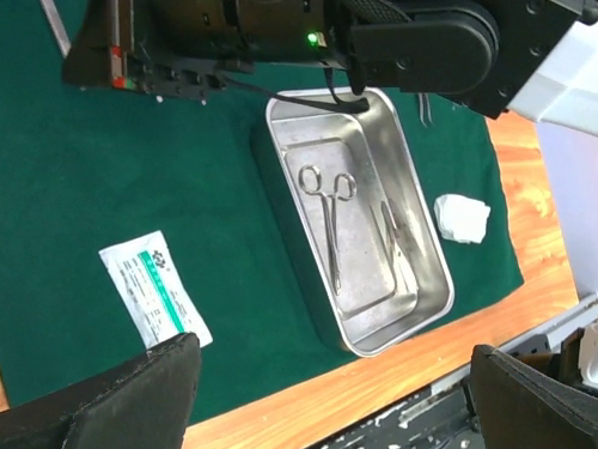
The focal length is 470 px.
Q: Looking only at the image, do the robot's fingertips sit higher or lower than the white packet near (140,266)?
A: lower
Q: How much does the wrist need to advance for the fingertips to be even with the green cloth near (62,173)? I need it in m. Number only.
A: 0.179
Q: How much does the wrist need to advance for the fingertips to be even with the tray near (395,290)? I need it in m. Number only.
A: 0.240
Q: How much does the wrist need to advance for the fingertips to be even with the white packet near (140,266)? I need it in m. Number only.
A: 0.146
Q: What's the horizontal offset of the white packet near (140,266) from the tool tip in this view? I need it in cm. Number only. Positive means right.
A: -14.3
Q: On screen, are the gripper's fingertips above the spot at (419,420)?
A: yes
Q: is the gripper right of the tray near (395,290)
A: no
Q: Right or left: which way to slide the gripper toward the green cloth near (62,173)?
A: left
